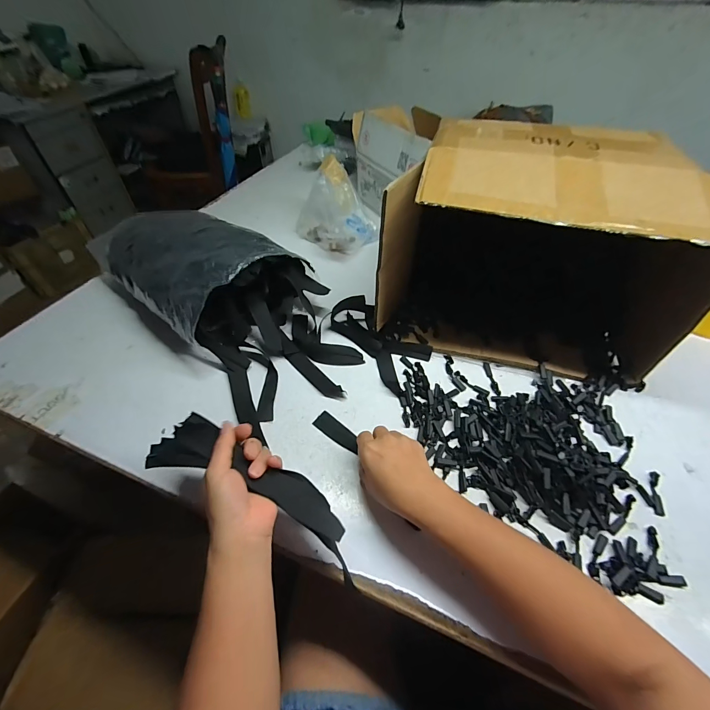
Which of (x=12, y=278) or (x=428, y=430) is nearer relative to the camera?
(x=428, y=430)

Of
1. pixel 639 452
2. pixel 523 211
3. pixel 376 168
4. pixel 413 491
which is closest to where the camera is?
pixel 413 491

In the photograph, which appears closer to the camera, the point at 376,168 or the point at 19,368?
the point at 19,368

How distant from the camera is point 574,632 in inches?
9.71

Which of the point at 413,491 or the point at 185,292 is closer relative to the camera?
the point at 413,491

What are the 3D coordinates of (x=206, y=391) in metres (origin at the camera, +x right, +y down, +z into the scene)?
(-0.220, 0.054, 0.506)

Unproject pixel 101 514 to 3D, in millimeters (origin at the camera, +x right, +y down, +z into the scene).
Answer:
(-593, 372, 799)

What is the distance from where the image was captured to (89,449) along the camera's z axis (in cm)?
44.1

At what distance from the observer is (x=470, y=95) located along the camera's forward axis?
2014mm

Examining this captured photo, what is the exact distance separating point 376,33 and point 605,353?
2.248 metres

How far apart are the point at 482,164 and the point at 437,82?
2103 millimetres

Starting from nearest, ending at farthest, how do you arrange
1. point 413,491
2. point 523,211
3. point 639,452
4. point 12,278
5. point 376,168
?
point 413,491
point 523,211
point 639,452
point 376,168
point 12,278

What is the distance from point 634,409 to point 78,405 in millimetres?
792

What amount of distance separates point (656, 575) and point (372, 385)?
1.213ft

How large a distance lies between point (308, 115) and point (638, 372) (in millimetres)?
2619

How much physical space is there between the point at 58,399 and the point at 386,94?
7.712 feet

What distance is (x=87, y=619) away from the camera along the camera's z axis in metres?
0.723

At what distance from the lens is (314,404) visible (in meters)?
0.487

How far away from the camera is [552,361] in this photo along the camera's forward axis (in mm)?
536

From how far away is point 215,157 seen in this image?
6.299 ft

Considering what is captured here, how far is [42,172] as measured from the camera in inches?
71.91

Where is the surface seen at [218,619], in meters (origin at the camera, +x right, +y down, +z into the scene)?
(-0.107, 0.207, 0.268)

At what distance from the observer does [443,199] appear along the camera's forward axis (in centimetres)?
39.2
